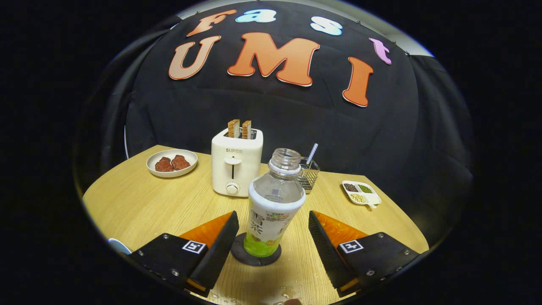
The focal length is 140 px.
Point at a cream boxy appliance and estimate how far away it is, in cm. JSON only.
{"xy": [236, 151], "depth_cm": 26.8}
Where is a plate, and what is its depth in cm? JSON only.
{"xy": [371, 197], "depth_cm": 37.7}
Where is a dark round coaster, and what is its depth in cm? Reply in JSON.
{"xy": [253, 261], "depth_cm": 14.5}
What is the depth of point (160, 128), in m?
0.539
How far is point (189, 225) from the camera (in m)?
0.193
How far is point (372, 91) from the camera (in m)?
0.445
